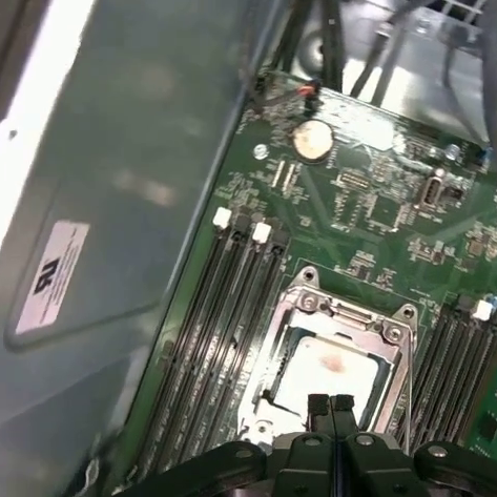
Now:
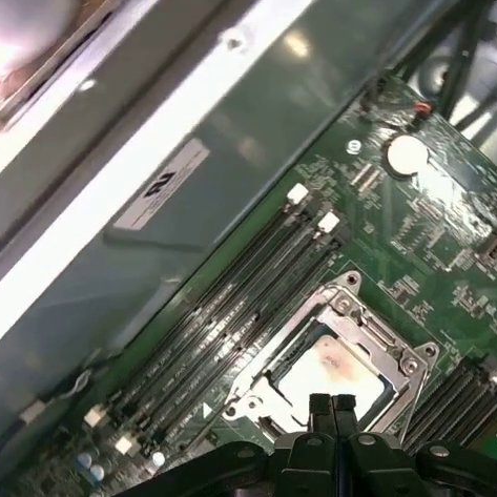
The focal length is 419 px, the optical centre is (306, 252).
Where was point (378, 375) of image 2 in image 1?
[368, 355]
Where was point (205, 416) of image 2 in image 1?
hidden
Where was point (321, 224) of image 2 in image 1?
[254, 237]
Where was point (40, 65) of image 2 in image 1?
out of view
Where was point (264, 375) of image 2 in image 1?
[262, 397]
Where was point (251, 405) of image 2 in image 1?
[261, 429]
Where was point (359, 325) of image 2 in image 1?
[332, 315]
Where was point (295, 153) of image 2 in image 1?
[209, 179]
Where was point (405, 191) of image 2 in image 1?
[325, 174]
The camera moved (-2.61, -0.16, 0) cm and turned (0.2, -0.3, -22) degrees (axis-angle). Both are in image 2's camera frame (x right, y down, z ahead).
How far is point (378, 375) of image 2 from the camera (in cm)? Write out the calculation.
Match in image 1: (368, 355)
Lens distortion: small
With the camera's turn undone = (368, 355) rotated by (-0.2, 0.3, 22) degrees = (327, 373)
Disparity in x = 327 − 378 = -51 px
Pixels from centre = 327 − 306 = 21 px
Depth = (focal length × move right − pixels from centre × move ahead) ÷ disparity = (419 × (-2.61) − 21 × 0) ÷ (-51) = (-1093.59 − 0) ÷ (-51) = -1093.59 ÷ (-51) = 21.4 cm
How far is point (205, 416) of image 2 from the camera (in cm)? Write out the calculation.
Match in image 1: hidden, so can't triangulate
Depth by eye ≈ 21.7 cm
